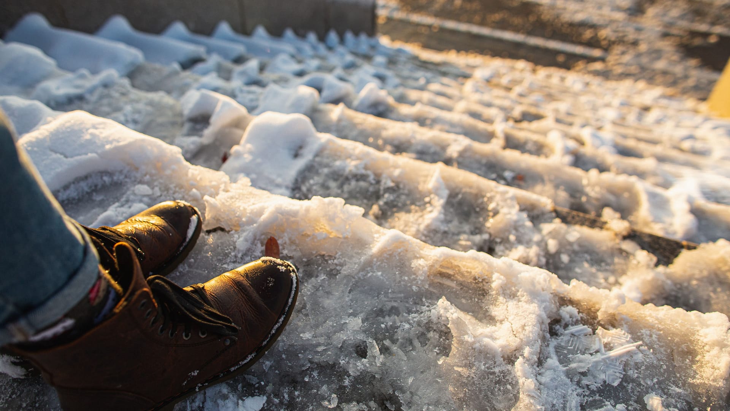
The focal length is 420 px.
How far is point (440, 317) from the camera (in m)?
0.497
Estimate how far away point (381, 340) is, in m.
0.479
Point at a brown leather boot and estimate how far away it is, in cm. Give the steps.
Position in the image: (171, 337)
Opposite edges: (48, 381), (298, 284)
Size in the image = √((298 − 48)² + (381 − 284)²) = 268 px
True size ≈ 26.0 cm
Depth = focal length × true size ÷ size in the image = 420 × 26.0 ÷ 268 = 40.7 cm
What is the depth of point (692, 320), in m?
0.509
